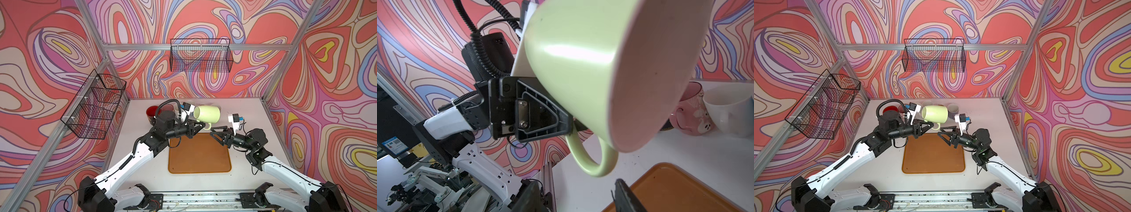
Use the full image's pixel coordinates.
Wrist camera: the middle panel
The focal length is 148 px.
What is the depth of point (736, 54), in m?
0.47
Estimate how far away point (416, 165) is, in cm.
94.2
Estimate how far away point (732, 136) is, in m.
0.36
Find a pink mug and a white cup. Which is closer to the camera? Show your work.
Pink mug: at (693, 112), depth: about 38.1 cm
White cup: at (729, 108), depth: about 31.0 cm
Compare the depths: 31.0 < 38.1
Answer: white cup
